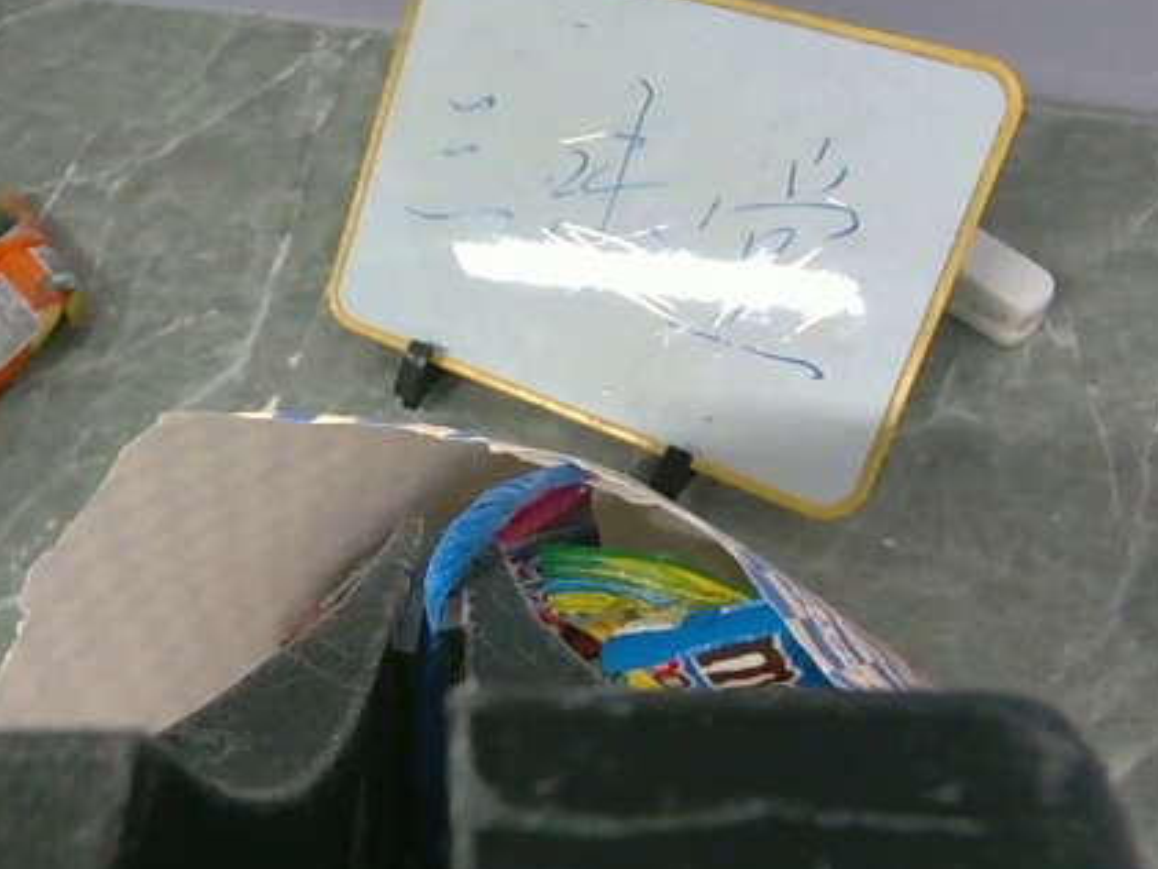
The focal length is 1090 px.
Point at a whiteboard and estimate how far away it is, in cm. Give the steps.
Pixel: (664, 210)
Opposite edges: (379, 113), (945, 301)
Size in pixels = sqrt((945 - 379)**2 + (301 - 113)**2) = 596 px
Physical size ~ 29.7 cm
Depth = focal length * physical size / size in pixels = 1090 * 29.7 / 596 = 54.3 cm
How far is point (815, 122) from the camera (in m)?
0.48
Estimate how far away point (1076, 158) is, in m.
0.57
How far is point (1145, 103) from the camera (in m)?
0.58
